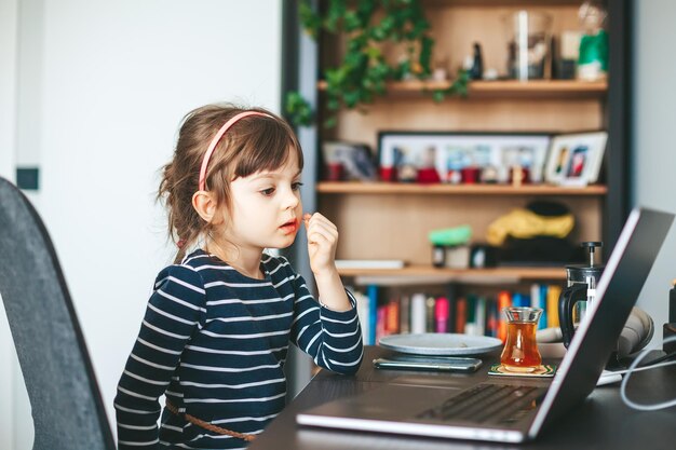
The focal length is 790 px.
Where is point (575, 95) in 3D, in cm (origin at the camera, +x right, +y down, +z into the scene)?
(97, -53, 323)

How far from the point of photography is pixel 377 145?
338cm

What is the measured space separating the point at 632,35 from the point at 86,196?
2.20m

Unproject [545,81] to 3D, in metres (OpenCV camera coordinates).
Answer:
(0.81, -0.56, 3.08)

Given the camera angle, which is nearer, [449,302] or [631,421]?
[631,421]

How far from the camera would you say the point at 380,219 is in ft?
11.3

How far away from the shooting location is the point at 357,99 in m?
3.04

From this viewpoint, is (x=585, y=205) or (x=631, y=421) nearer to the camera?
(x=631, y=421)

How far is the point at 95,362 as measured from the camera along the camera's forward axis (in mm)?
3010

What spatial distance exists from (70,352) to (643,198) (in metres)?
2.63

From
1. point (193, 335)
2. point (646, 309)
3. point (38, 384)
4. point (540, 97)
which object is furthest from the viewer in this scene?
point (540, 97)

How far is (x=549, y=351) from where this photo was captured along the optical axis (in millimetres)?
1389

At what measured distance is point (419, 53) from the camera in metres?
3.19

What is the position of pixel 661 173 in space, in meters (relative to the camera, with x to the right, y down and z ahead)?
(1.10, -0.18, 2.67)

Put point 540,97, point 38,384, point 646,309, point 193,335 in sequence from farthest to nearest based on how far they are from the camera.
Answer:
point 540,97 > point 646,309 > point 193,335 > point 38,384

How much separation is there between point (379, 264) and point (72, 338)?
2.50 metres

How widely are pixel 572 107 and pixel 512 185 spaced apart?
499 millimetres

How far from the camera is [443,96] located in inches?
121

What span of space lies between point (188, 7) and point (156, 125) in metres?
0.49

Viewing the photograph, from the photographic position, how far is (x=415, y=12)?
305 centimetres

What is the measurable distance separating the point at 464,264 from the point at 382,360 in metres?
1.89

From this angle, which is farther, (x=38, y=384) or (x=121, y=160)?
(x=121, y=160)

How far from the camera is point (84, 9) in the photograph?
308 cm
